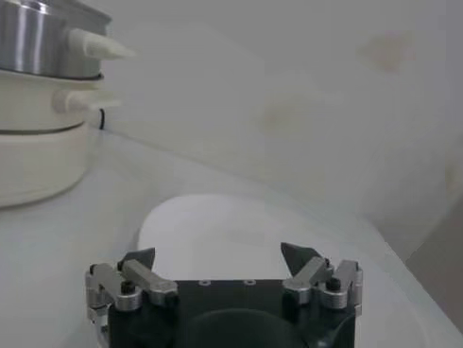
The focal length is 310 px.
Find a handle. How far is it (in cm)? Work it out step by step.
Position in the image: (93, 44)
Opposite edges: (69, 39), (131, 56)
Size in pixels = √((131 - 69)² + (56 - 39)²) = 64 px
Real size ≈ 6.7 cm
Distance from the camera = focal length · real size / size in pixels = 310 · 6.7 / 64 = 32.5 cm
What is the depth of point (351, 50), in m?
0.592
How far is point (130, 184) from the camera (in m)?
0.488
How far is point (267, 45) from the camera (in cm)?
61.1
